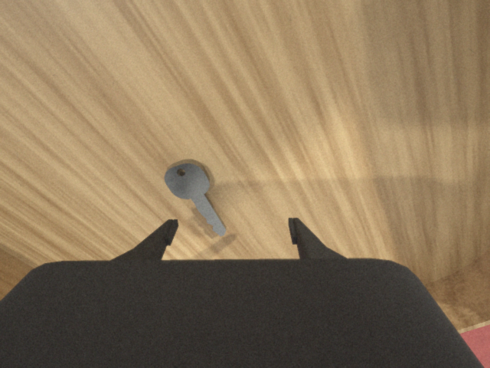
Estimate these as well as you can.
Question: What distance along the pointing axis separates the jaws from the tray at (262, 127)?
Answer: Approx. 0.9 cm.

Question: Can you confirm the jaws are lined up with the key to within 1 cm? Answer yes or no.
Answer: No.

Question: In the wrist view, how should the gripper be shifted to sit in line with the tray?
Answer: Right: 1.3 cm / up: 4.2 cm.

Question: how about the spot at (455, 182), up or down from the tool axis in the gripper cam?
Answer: Up.

